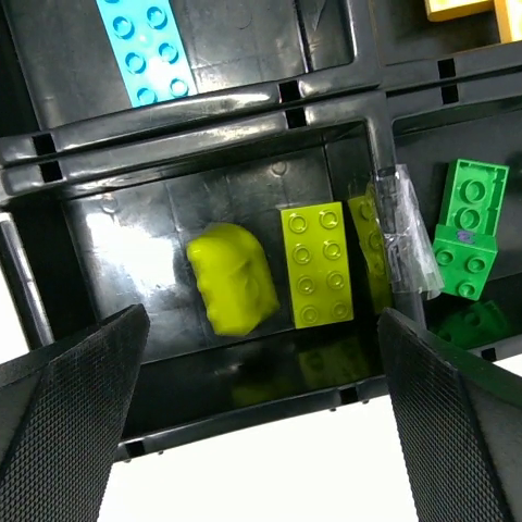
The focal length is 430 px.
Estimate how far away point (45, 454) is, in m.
0.09
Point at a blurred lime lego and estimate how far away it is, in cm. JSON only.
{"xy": [231, 277], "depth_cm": 19.7}
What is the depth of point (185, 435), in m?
0.17
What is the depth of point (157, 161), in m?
0.15
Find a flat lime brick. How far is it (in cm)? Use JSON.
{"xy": [315, 264], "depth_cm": 21.9}
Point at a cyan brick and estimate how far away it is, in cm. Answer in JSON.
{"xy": [146, 49], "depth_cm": 20.3}
